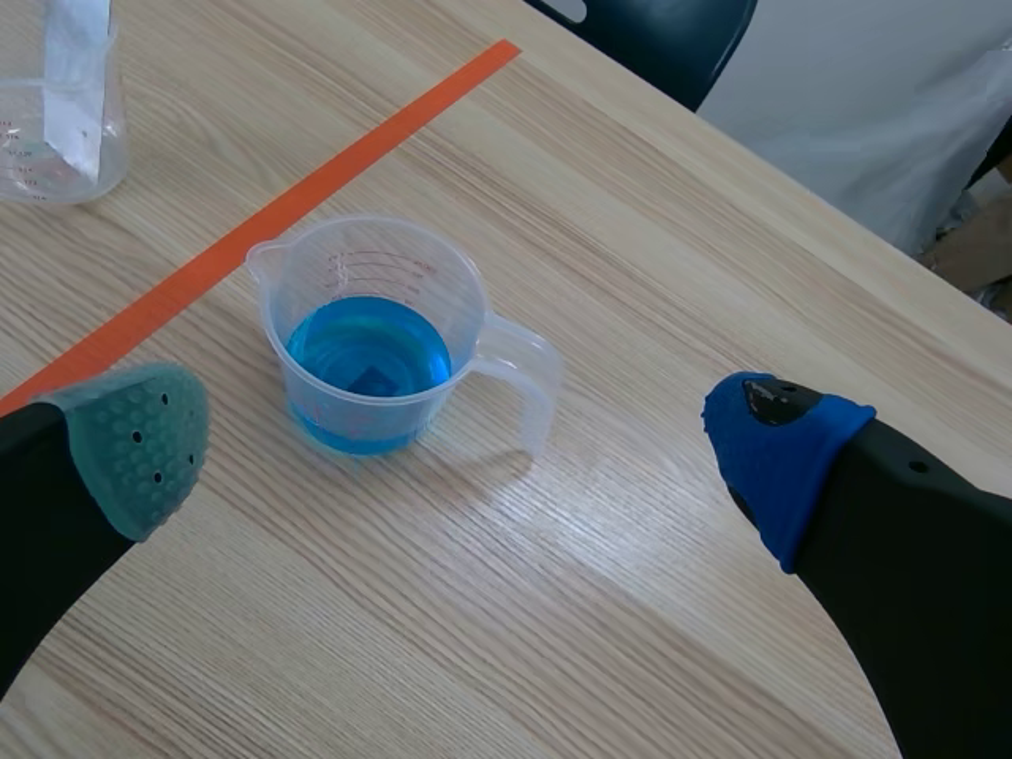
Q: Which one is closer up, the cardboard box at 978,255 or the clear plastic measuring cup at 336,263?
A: clear plastic measuring cup
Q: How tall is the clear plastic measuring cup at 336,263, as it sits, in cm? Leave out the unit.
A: 8.4
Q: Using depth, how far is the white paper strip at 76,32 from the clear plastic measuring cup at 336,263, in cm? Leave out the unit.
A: 17.3
